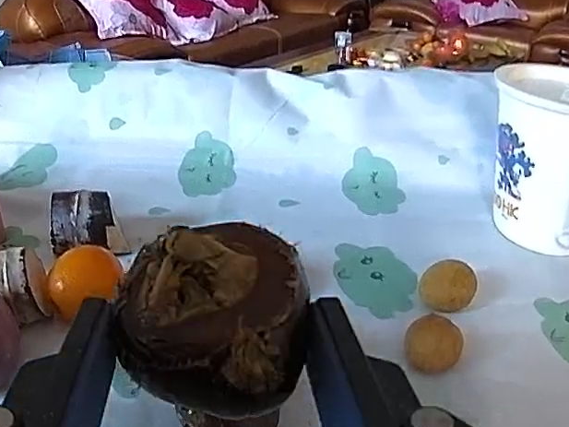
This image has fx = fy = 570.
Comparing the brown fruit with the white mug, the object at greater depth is the white mug.
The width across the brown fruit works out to 4 cm.
